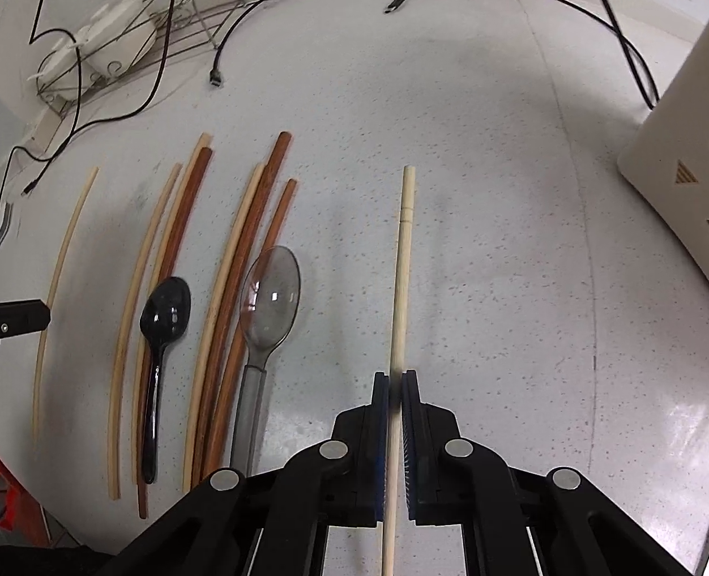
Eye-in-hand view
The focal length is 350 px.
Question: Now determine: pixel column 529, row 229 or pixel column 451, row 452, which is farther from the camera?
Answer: pixel column 529, row 229

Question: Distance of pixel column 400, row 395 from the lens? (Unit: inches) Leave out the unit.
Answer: 4.7

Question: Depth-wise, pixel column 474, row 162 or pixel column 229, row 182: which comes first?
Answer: pixel column 474, row 162

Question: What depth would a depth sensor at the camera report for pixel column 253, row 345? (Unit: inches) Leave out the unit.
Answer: 6.6

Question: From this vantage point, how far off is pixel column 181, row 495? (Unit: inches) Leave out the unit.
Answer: 6.2

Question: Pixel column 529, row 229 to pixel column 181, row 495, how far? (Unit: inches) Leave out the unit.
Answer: 9.6

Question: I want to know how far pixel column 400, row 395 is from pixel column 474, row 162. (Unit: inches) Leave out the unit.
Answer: 5.3

